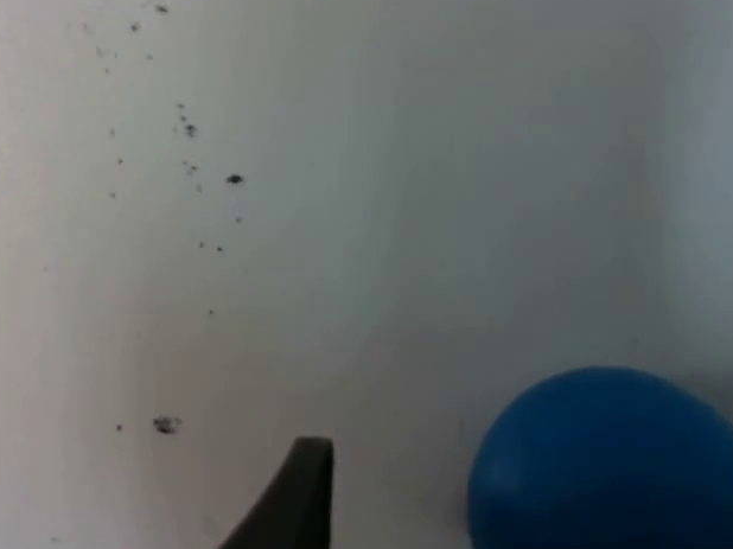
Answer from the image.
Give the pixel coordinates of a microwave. I can't tell, because I don't see any microwave.
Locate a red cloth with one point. I don't see a red cloth.
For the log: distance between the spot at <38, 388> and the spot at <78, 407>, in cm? It comes to 0.9 cm.
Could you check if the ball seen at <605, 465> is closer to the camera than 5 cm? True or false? False
